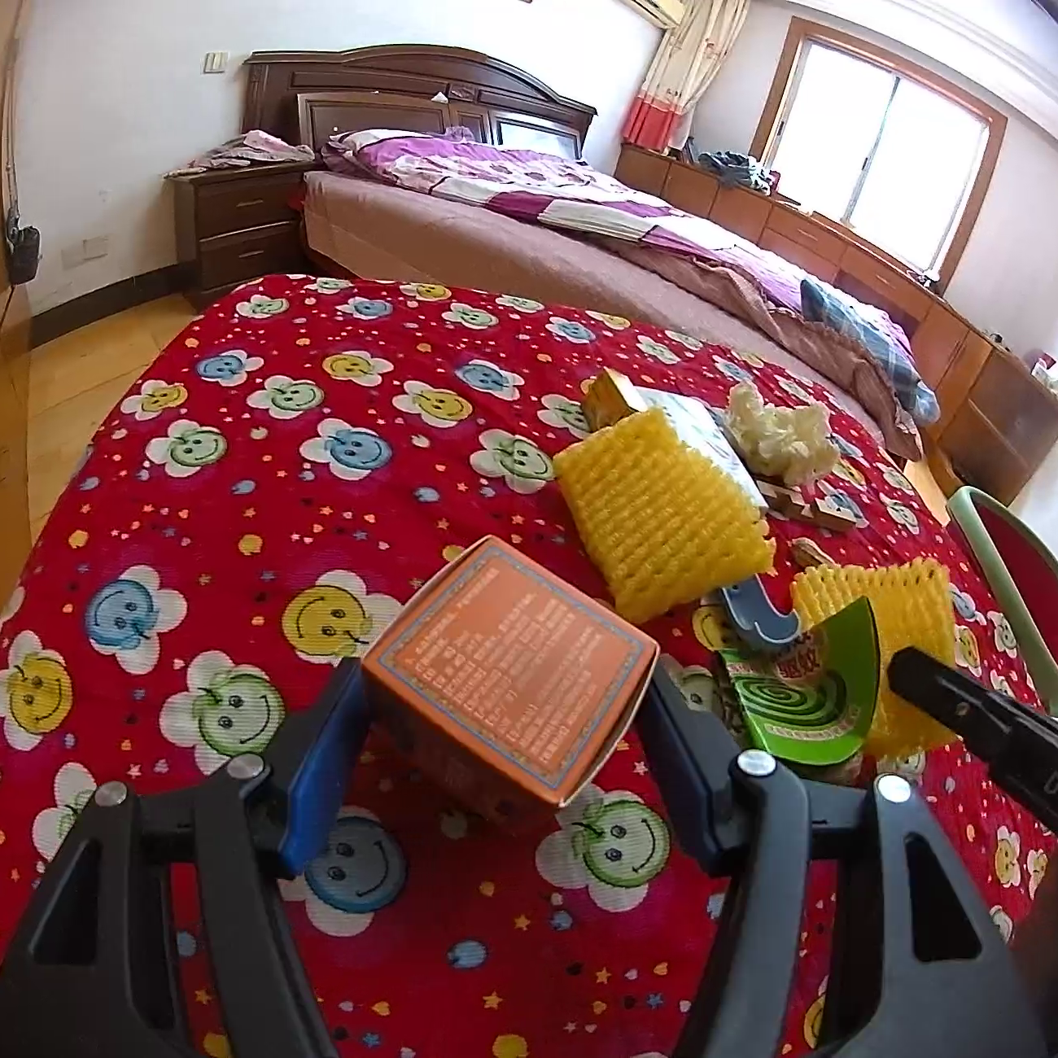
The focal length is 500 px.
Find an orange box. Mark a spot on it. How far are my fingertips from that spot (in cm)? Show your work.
Where the fingertips would meet: at (506, 668), depth ≈ 13.1 cm
Orange box: at (507, 671), depth ≈ 9.4 cm
Ahead = object depth - fingertip depth = 9.4 - 13.1 = -3.7 cm
Right of the fingertips ≈ 0.0 cm
Down from the fingertips ≈ -0.9 cm
Straight-line distance = √(ahead² + right² + down²) = √((-3.7)² + 0.0² + (-0.9)²) = 3.8 cm
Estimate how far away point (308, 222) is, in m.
1.369
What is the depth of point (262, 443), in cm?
19.6
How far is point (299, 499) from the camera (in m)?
0.180
